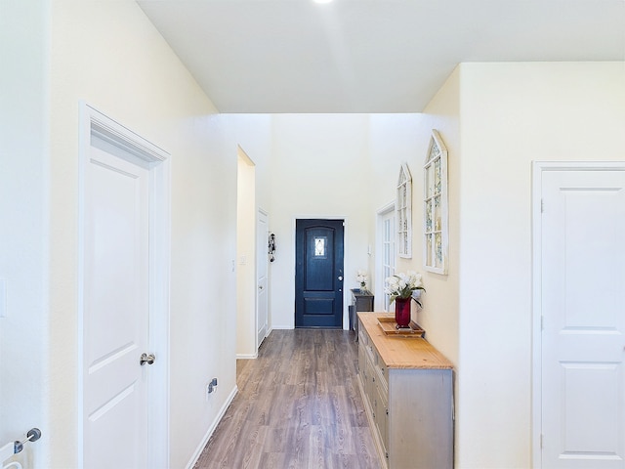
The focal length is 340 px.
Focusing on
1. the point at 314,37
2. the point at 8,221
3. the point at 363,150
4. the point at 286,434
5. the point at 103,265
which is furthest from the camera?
the point at 363,150

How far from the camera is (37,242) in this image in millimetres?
1042

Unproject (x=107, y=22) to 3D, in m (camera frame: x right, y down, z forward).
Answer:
(-0.81, -0.84, 1.37)

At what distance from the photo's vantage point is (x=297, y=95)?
2.52m

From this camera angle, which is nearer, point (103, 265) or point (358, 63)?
point (103, 265)

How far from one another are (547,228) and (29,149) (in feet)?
8.08

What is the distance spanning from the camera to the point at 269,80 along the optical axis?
2.30 m

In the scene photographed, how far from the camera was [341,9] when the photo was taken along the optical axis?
1.60m

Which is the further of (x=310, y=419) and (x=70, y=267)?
(x=310, y=419)

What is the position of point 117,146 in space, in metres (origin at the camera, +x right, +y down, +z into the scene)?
(-0.88, -0.40, 1.56)

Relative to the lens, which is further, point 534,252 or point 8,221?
point 534,252

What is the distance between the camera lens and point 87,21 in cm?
125

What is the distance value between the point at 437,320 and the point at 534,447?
864 mm

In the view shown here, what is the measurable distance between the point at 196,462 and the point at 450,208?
2.40 m

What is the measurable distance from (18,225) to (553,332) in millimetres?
2592

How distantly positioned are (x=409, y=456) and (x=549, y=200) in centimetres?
174

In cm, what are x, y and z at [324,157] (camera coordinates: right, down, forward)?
(22, -136, 613)

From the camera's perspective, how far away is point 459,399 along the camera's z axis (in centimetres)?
205

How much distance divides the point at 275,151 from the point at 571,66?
4617mm

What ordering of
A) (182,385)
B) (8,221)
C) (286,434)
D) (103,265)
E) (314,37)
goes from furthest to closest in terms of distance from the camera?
(286,434), (182,385), (314,37), (103,265), (8,221)

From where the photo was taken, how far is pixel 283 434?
2736 mm

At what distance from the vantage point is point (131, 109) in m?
1.55

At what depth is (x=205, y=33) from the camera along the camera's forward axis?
1.79 m
